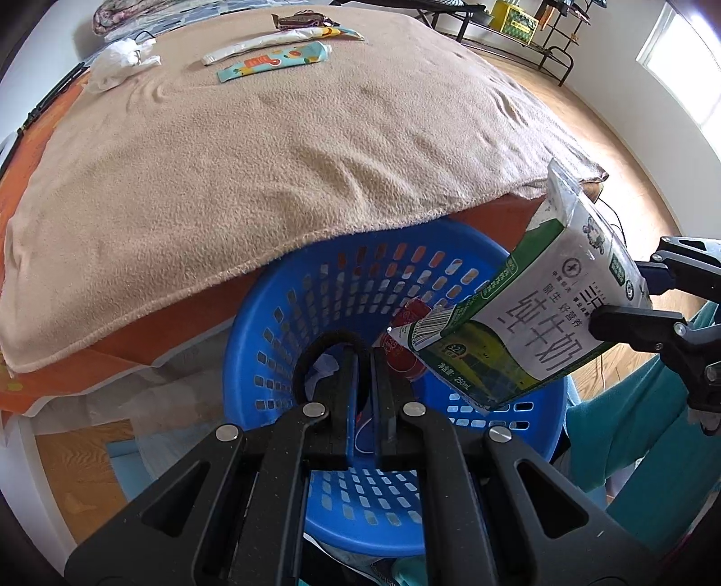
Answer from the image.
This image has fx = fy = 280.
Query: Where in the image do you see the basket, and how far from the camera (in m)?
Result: 279,315, 0.203 m
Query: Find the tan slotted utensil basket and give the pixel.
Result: Can't see any tan slotted utensil basket.
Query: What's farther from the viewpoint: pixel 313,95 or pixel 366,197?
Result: pixel 313,95
